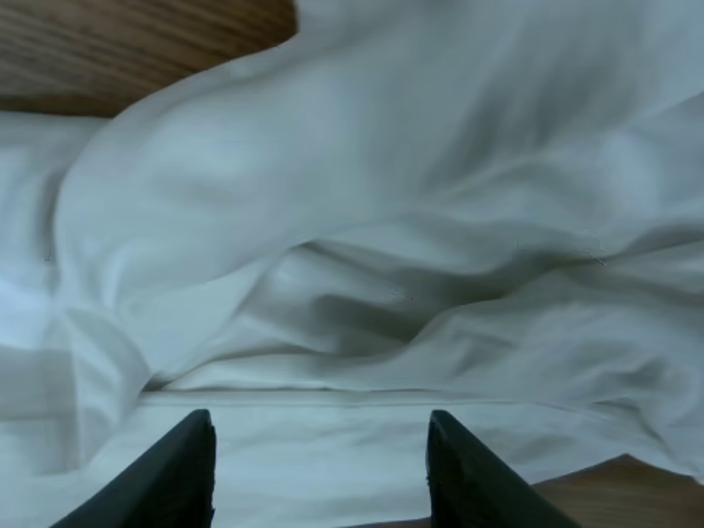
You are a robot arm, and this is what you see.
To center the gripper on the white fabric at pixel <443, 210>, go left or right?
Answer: I'd say right.
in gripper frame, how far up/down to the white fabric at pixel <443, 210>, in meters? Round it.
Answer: Go 0.02 meters up.
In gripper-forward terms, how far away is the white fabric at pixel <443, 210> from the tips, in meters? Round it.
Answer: Roughly 0.08 meters.
